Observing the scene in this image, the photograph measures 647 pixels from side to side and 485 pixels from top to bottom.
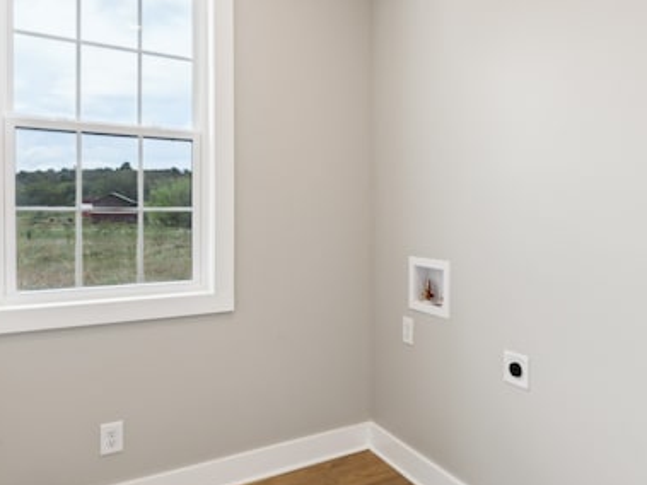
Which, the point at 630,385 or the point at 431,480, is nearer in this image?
the point at 630,385

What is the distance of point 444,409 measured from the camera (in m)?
2.24

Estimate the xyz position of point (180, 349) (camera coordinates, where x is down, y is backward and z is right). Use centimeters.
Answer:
(45, -236, -60)

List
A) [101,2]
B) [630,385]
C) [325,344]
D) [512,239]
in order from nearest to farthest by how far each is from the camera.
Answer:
[630,385], [512,239], [101,2], [325,344]

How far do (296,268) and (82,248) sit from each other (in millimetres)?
900

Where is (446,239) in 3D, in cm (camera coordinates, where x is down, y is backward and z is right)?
(-1, -219, 53)

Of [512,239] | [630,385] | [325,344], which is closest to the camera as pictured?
[630,385]

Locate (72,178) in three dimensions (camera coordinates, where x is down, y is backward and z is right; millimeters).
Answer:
(-260, -2225, -983)

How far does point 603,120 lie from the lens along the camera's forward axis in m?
1.50

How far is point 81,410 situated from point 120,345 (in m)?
0.27

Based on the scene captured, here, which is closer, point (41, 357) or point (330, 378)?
point (41, 357)

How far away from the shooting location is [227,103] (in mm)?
2369

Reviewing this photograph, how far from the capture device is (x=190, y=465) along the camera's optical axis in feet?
7.86

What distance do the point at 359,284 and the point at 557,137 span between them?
135 cm

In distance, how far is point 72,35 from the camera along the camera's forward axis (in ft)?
7.23

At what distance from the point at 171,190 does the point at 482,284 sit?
4.60 feet

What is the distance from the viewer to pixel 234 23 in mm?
2372

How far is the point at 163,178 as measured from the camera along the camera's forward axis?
7.83 ft

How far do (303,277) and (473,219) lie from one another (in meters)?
0.93

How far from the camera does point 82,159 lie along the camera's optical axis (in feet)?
7.34

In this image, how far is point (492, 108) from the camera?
1.91 m

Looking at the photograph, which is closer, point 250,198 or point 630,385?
point 630,385

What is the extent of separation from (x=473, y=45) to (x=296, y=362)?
1659 mm
